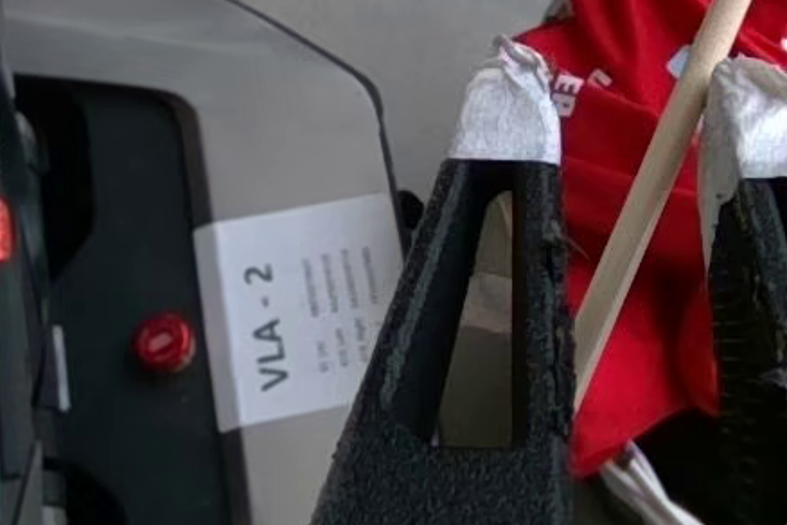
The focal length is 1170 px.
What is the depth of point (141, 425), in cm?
55.6
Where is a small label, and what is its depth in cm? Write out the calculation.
Position in the image: (299, 265)
Opposite edges: (287, 211), (322, 408)
Apparent span = √((322 - 287)² + (408 - 211)²) = 200 px
Actual span ≈ 10.0 cm
Distance from the camera = focal length × actual span / apparent span = 1170 × 10.0 / 200 = 58.5 cm
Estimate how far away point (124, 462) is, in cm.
55.0
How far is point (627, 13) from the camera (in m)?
0.504
